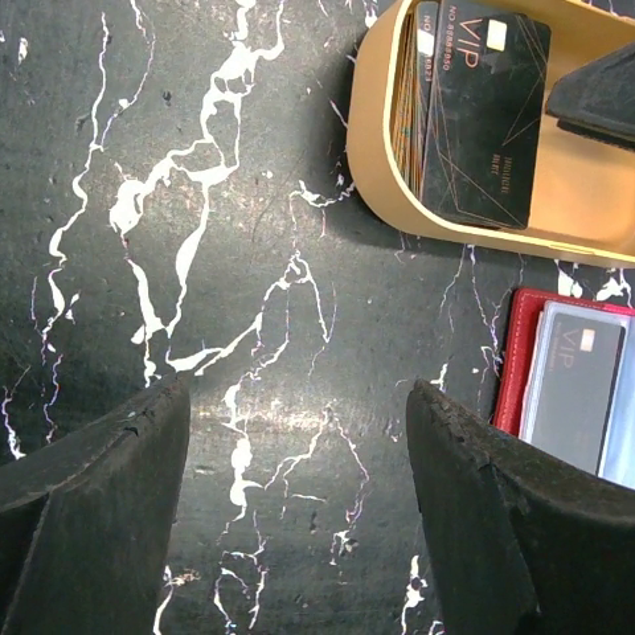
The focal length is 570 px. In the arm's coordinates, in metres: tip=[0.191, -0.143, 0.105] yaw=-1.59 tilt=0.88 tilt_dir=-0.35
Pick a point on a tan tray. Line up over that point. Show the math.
Tan tray: pixel (629, 212)
Going straight down, the gripper lands at: (216, 353)
Error right in the image ≈ 0.218 m
Error up in the image ≈ 0.068 m
Image right, in the arm's axes = (cos(yaw), sin(yaw)) = (cos(-1.59), sin(-1.59)) = (-0.019, -1.000)
Image up, in the arm's axes = (-sin(yaw), cos(yaw)) = (1.000, -0.019)
Move = error right · image right + error up · image up = 0.218 · (-0.019, -1.000) + 0.068 · (1.000, -0.019) = (0.064, -0.219) m
New position = tip + move = (0.191, -0.143) + (0.064, -0.219) = (0.255, -0.362) m
Length of the move = √(0.064² + (-0.219)²) = 0.228 m
Lined up to begin with (within 0.02 m)? 0.228 ≥ 0.02, so no
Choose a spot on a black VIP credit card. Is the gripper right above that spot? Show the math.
Black VIP credit card: pixel (491, 42)
Going straight down, the gripper lands at: (216, 353)
Error right in the image ≈ 0.105 m
Error up in the image ≈ 0.127 m
Image right, in the arm's axes = (cos(yaw), sin(yaw)) = (cos(-1.59), sin(-1.59)) = (-0.019, -1.000)
Image up, in the arm's axes = (-sin(yaw), cos(yaw)) = (1.000, -0.019)
Move = error right · image right + error up · image up = 0.105 · (-0.019, -1.000) + 0.127 · (1.000, -0.019) = (0.125, -0.107) m
New position = tip + move = (0.191, -0.143) + (0.125, -0.107) = (0.316, -0.250) m
Length of the move = √(0.125² + (-0.107)²) = 0.165 m
Lined up (within 0.02 m)? 0.165 ≥ 0.02, so no
